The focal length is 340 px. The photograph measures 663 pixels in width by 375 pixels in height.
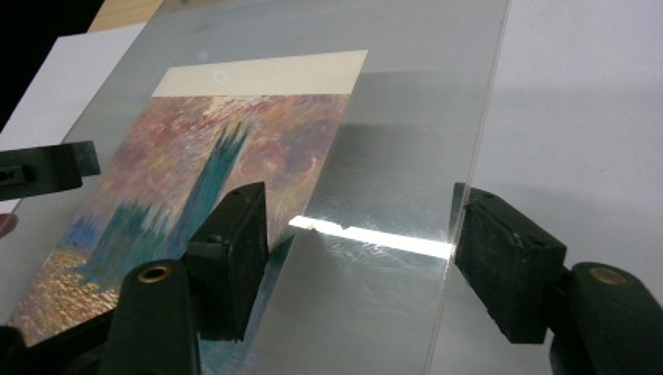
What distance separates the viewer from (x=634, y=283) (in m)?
0.064

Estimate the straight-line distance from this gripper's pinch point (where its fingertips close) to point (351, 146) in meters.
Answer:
0.032

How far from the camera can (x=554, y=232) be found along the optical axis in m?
0.110

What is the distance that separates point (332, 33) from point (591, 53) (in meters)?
0.114

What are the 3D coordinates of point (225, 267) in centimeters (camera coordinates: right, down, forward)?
(-2.1, 1.6, 6.8)

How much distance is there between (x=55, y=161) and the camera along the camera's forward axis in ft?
0.542

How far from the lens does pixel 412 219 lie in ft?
0.328

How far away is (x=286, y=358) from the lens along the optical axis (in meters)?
0.094

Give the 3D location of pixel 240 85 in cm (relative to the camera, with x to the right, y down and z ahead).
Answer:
(-4.7, -5.2, 17.4)

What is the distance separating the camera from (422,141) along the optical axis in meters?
0.121

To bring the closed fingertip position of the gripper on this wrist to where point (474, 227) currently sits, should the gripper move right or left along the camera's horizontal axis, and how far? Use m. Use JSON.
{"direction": "right", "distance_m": 0.028}

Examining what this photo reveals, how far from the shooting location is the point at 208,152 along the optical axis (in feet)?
0.510

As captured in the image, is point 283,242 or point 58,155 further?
point 58,155

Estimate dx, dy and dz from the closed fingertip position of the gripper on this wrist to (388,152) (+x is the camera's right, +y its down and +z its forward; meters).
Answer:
(0.012, -0.019, 0.013)

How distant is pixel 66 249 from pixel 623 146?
23.9 cm

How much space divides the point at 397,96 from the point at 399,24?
0.048 metres

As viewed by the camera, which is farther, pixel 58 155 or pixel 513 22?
pixel 58 155

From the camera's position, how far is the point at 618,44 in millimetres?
120

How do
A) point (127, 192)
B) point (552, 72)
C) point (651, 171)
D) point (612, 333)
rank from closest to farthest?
1. point (612, 333)
2. point (651, 171)
3. point (552, 72)
4. point (127, 192)

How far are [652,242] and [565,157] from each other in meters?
0.035

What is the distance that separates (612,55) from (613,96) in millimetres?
16

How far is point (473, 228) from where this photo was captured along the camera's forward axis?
0.291ft

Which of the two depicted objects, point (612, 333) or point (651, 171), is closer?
point (612, 333)

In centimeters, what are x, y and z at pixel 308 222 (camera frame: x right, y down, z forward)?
(-0.7, 1.2, 11.6)

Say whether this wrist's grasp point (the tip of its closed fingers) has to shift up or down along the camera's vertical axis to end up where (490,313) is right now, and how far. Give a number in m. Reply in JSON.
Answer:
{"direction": "down", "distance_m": 0.024}

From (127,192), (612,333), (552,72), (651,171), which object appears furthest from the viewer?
(127,192)
